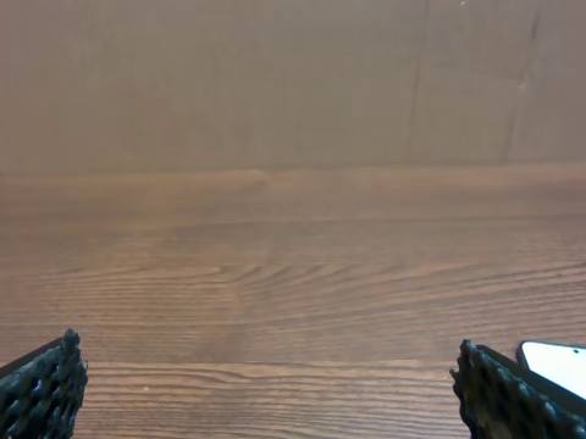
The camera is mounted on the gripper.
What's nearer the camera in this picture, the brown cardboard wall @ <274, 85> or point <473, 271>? point <473, 271>
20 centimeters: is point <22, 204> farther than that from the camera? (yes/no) yes
